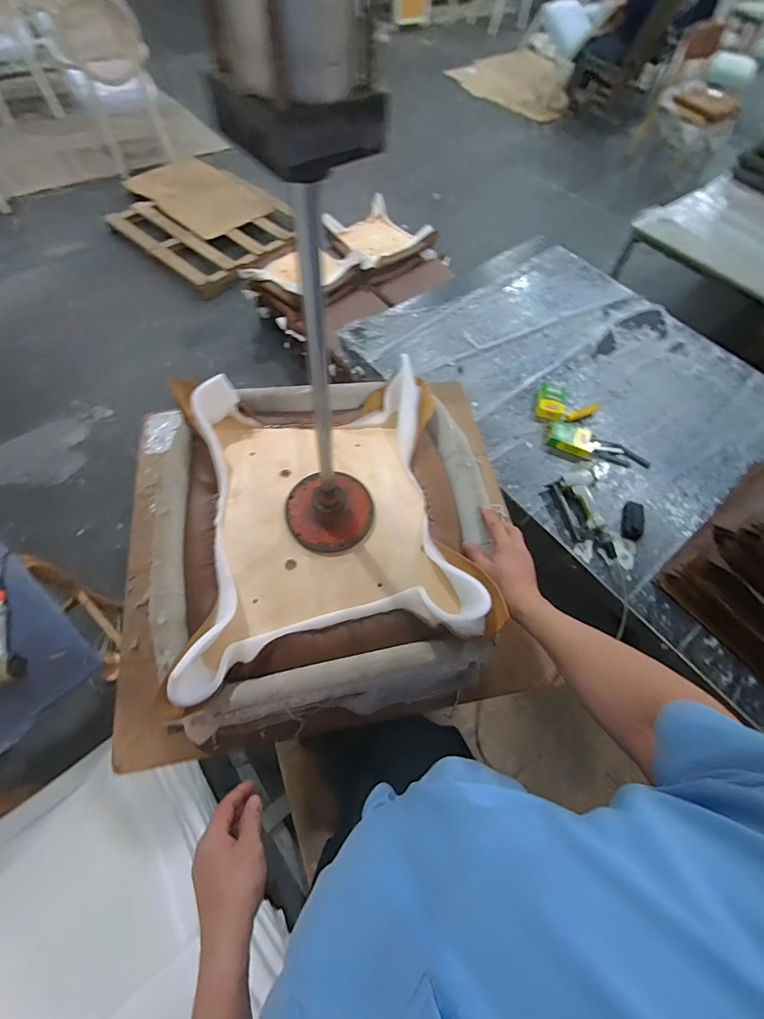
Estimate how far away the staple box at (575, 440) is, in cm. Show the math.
Endpoints: (548, 427), (598, 444)
Actual size ~ 15.5 cm
Size in pixels = sqrt((598 - 548)**2 + (444 - 427)**2) = 53 px
Focal length ~ 420 px
Depth = focal length * actual size / size in pixels = 420 * 15.5 / 53 = 122.8 cm
